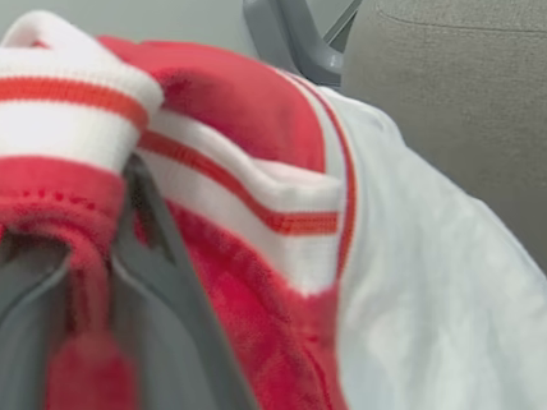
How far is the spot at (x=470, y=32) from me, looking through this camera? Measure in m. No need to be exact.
0.48 m.
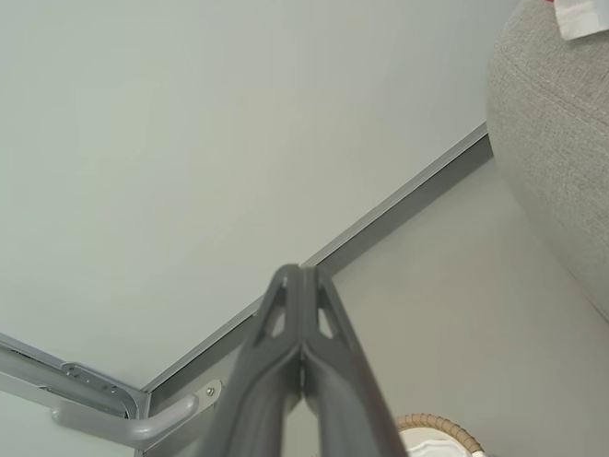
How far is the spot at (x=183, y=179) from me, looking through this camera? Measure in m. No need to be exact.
0.65 m.
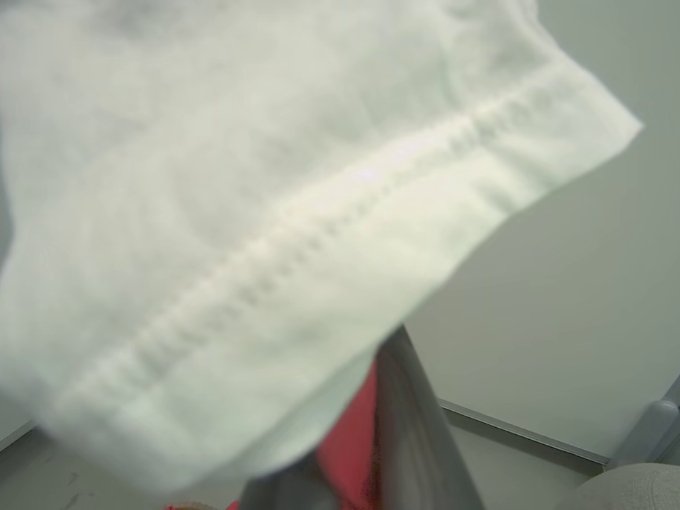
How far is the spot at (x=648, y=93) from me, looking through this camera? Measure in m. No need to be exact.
0.40 m.
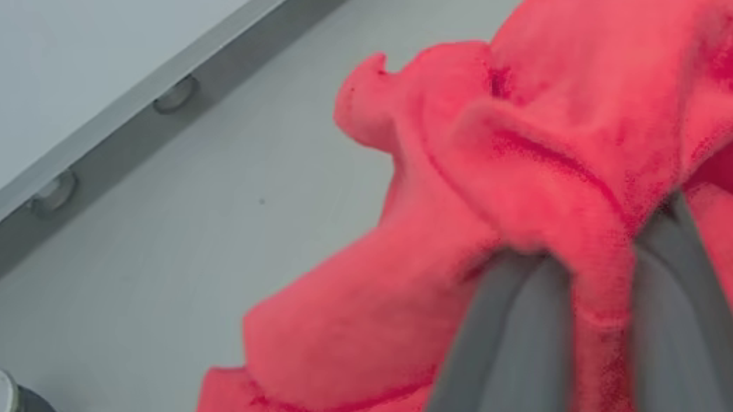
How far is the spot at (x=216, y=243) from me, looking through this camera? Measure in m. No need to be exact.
0.56 m.
